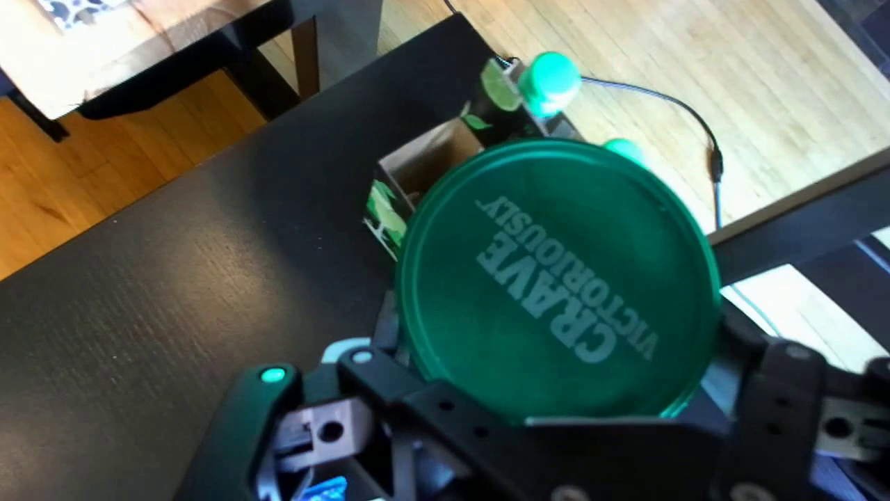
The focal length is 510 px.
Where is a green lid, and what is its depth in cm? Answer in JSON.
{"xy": [557, 282], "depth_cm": 14.0}
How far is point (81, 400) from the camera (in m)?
0.31
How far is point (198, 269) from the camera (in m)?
0.35
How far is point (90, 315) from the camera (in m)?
0.33
